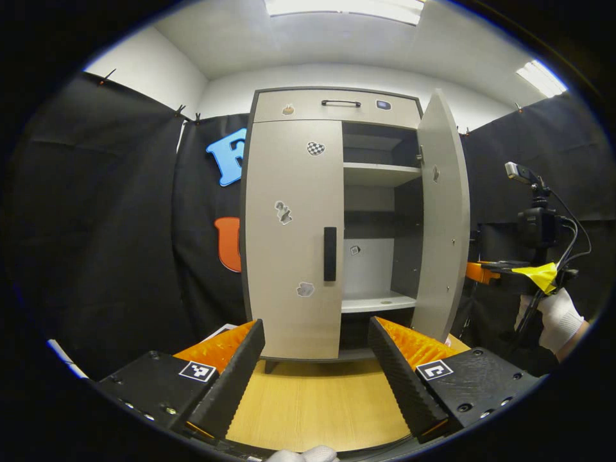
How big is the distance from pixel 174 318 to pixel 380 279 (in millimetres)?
1055

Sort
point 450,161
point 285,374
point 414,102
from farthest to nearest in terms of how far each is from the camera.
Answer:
point 285,374, point 414,102, point 450,161

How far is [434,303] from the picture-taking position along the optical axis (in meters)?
0.391

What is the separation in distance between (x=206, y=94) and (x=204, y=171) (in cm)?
103.6

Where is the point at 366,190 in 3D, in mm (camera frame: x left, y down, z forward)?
(-231, -182, 776)

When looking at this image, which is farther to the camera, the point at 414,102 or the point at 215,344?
the point at 414,102

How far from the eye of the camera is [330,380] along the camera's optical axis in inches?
21.43

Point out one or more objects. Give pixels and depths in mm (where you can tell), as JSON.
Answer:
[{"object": "wooden tabletop", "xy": [316, 404]}, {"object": "shelves", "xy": [377, 173], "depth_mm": 563}]

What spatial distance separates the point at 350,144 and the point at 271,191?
1.347 ft

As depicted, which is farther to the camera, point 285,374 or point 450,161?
point 285,374

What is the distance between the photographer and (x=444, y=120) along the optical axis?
0.971ft

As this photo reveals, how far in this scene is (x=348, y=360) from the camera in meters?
0.547

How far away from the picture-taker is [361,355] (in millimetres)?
568

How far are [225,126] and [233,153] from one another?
21.1cm

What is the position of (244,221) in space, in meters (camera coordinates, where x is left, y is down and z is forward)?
(0.163, -0.029, 0.507)

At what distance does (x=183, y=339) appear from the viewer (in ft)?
2.748

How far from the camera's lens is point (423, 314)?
444mm

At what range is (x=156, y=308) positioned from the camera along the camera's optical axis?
2.399 ft
